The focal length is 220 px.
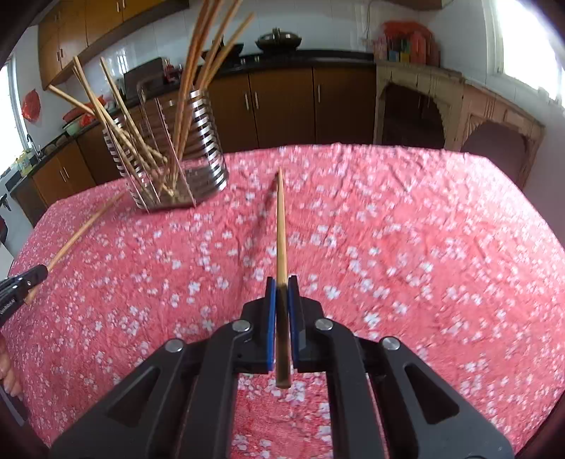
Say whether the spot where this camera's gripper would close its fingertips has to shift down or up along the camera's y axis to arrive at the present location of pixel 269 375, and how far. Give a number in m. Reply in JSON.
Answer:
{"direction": "down", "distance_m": 0.058}

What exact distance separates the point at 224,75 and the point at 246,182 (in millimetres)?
1137

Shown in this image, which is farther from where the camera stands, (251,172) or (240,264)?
(251,172)

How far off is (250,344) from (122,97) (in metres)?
2.277

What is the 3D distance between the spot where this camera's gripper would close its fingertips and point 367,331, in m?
0.069

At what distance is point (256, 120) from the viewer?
48.35 inches

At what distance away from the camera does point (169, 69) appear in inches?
48.57

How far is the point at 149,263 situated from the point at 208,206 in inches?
3.87

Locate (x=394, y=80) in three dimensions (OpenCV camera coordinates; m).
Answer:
(0.574, -0.762, 0.795)

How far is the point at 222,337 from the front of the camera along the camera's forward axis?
7.0cm

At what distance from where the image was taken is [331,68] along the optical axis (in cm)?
99.1

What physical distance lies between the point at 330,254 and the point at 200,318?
12.1cm

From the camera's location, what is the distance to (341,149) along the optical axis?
0.335m

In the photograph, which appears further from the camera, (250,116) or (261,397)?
(250,116)

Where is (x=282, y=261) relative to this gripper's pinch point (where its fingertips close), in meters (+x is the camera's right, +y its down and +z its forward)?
(-0.001, -0.017, 0.007)

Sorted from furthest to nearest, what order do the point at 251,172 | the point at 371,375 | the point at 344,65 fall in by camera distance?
1. the point at 344,65
2. the point at 251,172
3. the point at 371,375

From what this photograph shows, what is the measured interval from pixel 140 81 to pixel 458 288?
2.218 metres

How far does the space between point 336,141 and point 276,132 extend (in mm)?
413

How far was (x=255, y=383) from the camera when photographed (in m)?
0.114

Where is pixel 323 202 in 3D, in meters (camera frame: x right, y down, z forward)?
(0.047, -0.031, 0.238)

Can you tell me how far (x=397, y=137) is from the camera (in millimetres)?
956

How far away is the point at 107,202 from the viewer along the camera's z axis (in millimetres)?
298

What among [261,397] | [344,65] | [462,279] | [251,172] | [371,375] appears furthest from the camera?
[344,65]

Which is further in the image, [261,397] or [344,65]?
[344,65]

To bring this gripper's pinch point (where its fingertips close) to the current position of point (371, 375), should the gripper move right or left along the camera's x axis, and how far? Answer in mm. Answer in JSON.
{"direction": "right", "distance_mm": 32}

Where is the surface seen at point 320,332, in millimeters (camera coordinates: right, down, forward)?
(15, 38, 74)

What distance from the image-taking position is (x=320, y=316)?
0.087m
